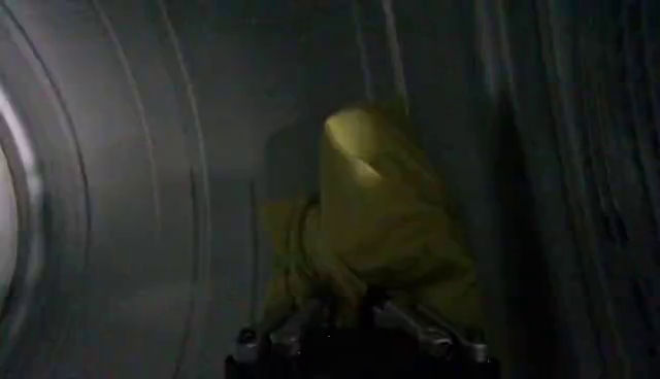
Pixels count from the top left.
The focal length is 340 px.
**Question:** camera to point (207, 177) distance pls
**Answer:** 184 millimeters.

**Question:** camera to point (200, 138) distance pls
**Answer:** 184 millimeters.

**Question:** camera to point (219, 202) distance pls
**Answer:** 183 millimeters.

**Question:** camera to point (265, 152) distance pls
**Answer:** 178 millimeters.

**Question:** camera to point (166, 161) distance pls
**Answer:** 188 millimeters.

